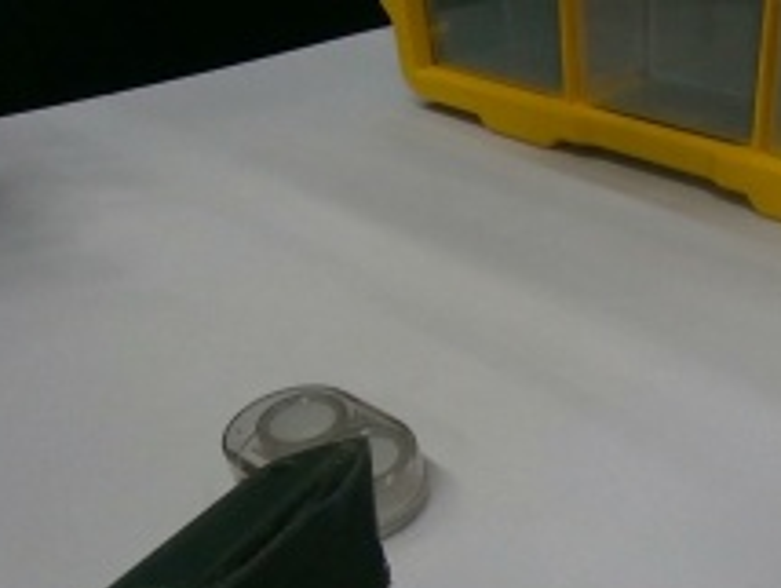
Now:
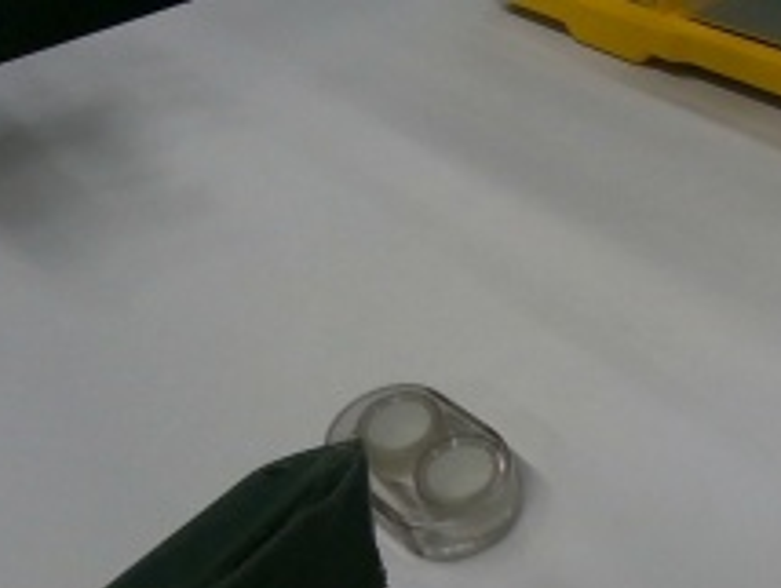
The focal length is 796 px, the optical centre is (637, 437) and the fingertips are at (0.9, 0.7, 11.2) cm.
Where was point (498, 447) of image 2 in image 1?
[406, 438]
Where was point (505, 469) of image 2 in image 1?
[413, 459]
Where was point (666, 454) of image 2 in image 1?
[576, 451]
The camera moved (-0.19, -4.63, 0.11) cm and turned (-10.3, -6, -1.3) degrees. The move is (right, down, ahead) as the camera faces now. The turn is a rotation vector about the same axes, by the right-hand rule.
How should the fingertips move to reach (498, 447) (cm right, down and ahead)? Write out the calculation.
Same point in image 1: (406, 438)
Lens distortion: small
Without the rotation = (406, 438) rotated by (10.3, 6, 1.3) degrees = (493, 291)
Shift in y = 291 - 447 = -156 px
Pixels from centre = 291 - 437 = -146 px
Depth = (focal length · move down - pixels from centre · move ahead) / shift = (796 · (-4.63) - (-146) · 0.11) / (-156) = (-3685.48 - (-16.06)) / (-156) = -3669.42 / (-156) = 23.5 cm
Right of the camera = (x - centre x) · depth / focal length = (498 - 637) · 23.5 / 796 = -4.1 cm
Down from the camera = (y - centre y) · depth / focal length = (447 - 437) · 23.5 / 796 = 0.3 cm
Offset = (right, down, depth) - fingertips = (-4.1, 0.3, 23.5) - (0.9, 0.7, 11.2) = (-5.0, -0.4, 12.3) cm
Is that point where the fingertips would close? no
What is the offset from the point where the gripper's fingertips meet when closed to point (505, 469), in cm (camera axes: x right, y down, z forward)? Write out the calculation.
Same point in image 1: (413, 459)
Lens distortion: small
Without the rotation = (413, 459) rotated by (10.3, 6, 1.3) degrees = (500, 312)
Shift in y = 312 - 469 = -157 px
Pixels from centre = 312 - 437 = -125 px
Depth = (focal length · move down - pixels from centre · move ahead) / shift = (796 · (-4.63) - (-125) · 0.11) / (-157) = (-3685.48 - (-13.75)) / (-157) = -3671.73 / (-157) = 23.4 cm
Right of the camera = (x - centre x) · depth / focal length = (505 - 637) · 23.4 / 796 = -3.9 cm
Down from the camera = (y - centre y) · depth / focal length = (469 - 437) · 23.4 / 796 = 0.9 cm
Offset = (right, down, depth) - fingertips = (-3.9, 0.9, 23.4) - (0.9, 0.7, 11.2) = (-4.8, 0.2, 12.2) cm
Is that point where the fingertips would close? no
